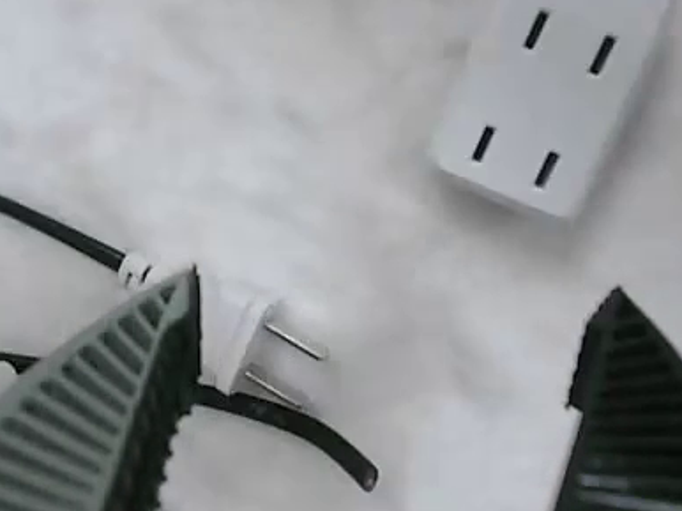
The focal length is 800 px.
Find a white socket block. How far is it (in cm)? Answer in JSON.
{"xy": [557, 71], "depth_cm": 14.9}
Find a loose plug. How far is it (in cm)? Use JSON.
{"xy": [232, 335], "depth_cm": 18.4}
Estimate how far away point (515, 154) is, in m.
0.153
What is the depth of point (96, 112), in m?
0.198
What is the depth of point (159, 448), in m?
0.101
